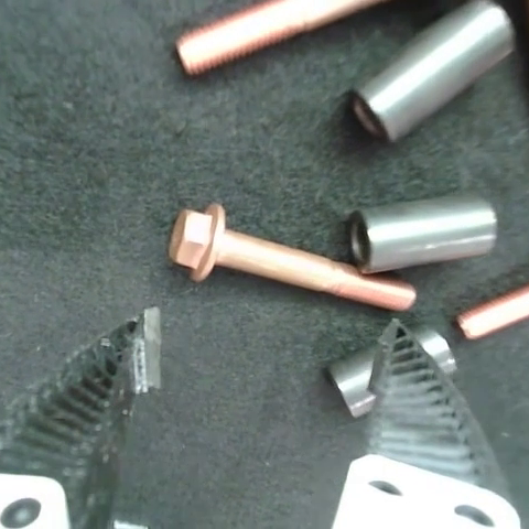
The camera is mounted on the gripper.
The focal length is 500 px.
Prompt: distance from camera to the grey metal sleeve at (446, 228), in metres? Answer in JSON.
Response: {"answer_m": 0.126}

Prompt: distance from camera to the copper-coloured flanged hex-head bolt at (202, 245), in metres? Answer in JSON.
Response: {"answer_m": 0.125}

